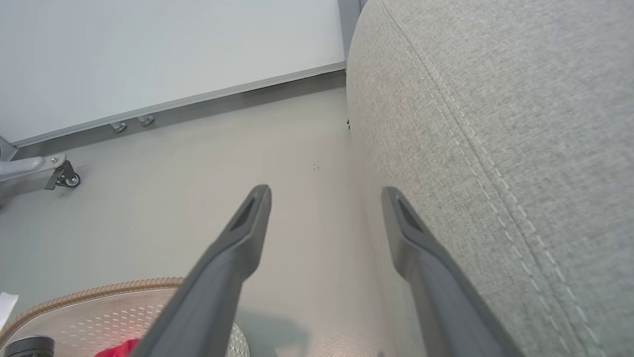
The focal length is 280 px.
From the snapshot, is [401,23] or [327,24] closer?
[401,23]

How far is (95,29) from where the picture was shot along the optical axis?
0.538 meters

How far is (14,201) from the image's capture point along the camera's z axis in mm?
692

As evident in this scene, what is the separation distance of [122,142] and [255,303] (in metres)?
0.628

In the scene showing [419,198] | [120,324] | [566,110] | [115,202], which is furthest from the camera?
[115,202]

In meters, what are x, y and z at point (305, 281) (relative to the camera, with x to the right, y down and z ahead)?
(-0.018, 0.160, 0.438)

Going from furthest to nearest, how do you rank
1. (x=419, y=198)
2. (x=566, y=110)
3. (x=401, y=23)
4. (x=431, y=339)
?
(x=401, y=23) → (x=419, y=198) → (x=566, y=110) → (x=431, y=339)

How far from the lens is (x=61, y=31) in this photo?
0.530 metres

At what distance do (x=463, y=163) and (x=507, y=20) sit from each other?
0.323 feet

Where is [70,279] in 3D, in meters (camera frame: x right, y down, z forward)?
(-0.475, 0.196, 0.520)

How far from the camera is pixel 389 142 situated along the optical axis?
0.195 meters

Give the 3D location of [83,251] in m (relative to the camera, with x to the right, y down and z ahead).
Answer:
(-0.476, 0.149, 0.554)

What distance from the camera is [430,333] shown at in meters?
0.067

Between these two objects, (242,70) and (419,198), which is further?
(242,70)

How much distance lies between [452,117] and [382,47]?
112 mm

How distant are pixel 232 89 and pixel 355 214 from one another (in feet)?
1.453

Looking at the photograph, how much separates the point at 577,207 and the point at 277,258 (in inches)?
16.59

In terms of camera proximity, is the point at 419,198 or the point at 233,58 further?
the point at 233,58

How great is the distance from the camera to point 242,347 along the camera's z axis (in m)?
0.336

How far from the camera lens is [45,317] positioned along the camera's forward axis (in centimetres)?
32.3

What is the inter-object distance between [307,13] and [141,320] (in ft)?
2.011

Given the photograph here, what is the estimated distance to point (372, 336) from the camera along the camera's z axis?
377 millimetres

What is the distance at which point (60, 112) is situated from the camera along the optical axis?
0.668 meters
